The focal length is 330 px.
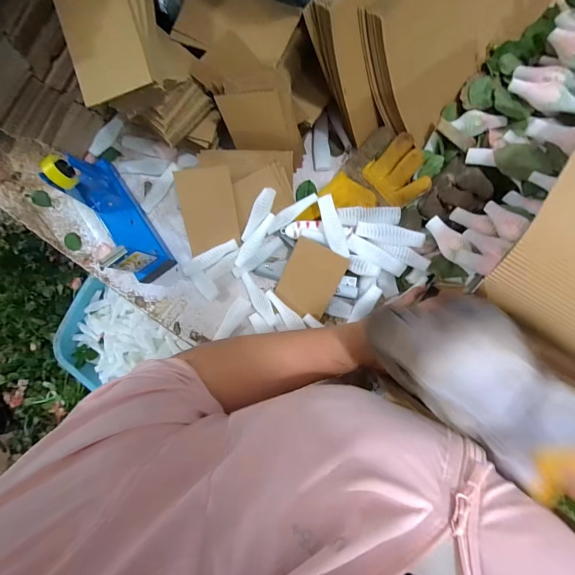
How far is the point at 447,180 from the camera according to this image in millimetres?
459

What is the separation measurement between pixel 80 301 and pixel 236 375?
1067mm

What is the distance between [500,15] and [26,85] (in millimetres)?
636

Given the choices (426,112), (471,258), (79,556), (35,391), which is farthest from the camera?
(35,391)

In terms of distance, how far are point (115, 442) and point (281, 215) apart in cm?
36.5

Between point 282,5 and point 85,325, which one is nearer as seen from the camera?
point 282,5

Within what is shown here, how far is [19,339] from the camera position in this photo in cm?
160.9

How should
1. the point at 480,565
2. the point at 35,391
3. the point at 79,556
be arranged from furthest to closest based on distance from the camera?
the point at 35,391, the point at 480,565, the point at 79,556

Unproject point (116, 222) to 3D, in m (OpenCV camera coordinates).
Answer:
(-0.276, -0.106, 0.530)

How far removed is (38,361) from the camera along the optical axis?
5.235 feet

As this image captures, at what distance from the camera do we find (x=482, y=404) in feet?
0.735

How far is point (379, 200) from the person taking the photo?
1.551ft

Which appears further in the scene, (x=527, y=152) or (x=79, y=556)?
(x=527, y=152)

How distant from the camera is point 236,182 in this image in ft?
1.527

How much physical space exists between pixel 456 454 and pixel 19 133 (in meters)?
0.618

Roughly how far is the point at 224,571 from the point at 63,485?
0.292 ft

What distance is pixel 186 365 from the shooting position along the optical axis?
300 millimetres

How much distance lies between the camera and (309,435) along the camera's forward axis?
0.205 meters

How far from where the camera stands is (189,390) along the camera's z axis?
27.5 centimetres

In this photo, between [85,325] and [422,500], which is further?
[85,325]

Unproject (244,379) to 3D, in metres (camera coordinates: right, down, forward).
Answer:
(-0.041, 0.087, 0.312)

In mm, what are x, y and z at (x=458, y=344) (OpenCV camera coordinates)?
(120, 40, 229)

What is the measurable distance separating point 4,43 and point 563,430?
645 millimetres
